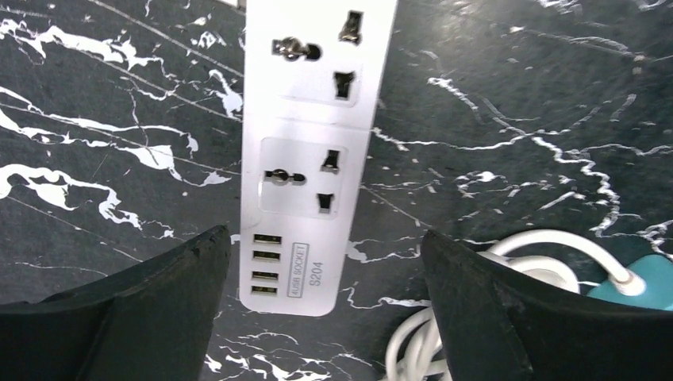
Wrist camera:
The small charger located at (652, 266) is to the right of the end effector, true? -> yep
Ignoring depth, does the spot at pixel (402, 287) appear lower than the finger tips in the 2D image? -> yep
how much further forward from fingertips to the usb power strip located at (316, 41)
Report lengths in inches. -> 1.3 in
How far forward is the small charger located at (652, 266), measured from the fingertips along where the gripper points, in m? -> 0.013 m
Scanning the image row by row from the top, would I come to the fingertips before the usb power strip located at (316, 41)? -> nope
